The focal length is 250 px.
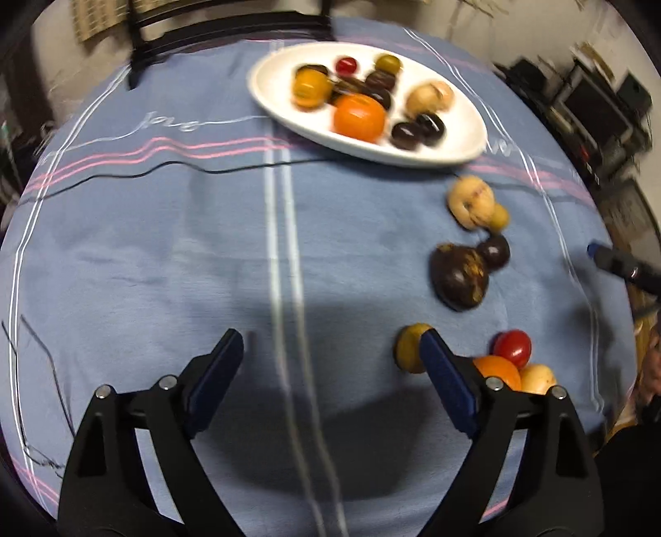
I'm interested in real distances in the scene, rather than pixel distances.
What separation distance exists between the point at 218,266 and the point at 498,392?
0.515 feet

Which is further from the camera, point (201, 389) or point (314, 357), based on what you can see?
point (314, 357)

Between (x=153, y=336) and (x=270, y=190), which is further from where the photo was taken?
(x=270, y=190)

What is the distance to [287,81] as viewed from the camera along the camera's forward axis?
0.231m

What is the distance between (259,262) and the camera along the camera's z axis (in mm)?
155

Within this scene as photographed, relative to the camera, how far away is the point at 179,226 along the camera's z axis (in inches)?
5.94

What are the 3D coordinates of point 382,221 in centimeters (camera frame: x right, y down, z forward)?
(3.8, -3.0, 18.1)

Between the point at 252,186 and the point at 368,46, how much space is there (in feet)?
0.934

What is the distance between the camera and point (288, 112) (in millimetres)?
210

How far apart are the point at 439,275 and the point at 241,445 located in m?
0.157

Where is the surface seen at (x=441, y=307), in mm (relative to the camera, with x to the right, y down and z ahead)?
(75, 31, 158)

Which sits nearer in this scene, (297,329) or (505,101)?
(297,329)

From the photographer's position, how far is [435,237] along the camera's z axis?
0.181 meters

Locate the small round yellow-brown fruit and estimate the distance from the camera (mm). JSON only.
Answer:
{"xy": [409, 348], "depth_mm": 128}

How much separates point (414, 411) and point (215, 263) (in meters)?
0.152

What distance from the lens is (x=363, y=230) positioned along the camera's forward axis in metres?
0.176

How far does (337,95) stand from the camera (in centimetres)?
21.0

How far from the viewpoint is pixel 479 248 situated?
16.7cm
